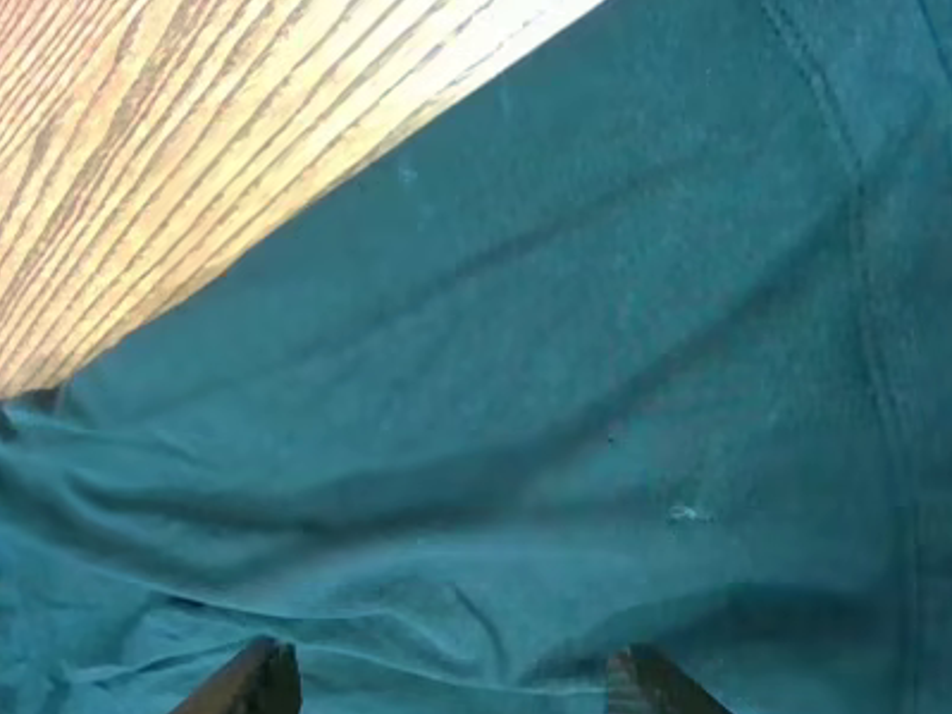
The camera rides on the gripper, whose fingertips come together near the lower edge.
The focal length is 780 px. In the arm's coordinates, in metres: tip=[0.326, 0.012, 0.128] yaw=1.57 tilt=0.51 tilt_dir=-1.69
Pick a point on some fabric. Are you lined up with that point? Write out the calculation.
Fabric: pixel (707, 376)
Where the gripper would land: (704, 366)
Offset right in the image ~ 0.001 m
Offset up in the image ~ -0.003 m
Image right, in the arm's axes = (cos(yaw), sin(yaw)) = (cos(1.57), sin(1.57)) = (0.001, 1.000)
Image up, in the arm's axes = (-sin(yaw), cos(yaw)) = (-1.000, 0.001)
Move = offset right * image right + offset up * image up = 0.001 * (0.001, 1.000) + (-0.003) * (-1.000, 0.001) = (0.003, 0.001) m
Goal = tip + move = (0.326, 0.012) + (0.003, 0.001) = (0.329, 0.013) m
Length of the move = sqrt(0.003**2 + 0.001**2) = 0.003 m
Lined up (within 0.02 m)? 0.003 < 0.02, so yes
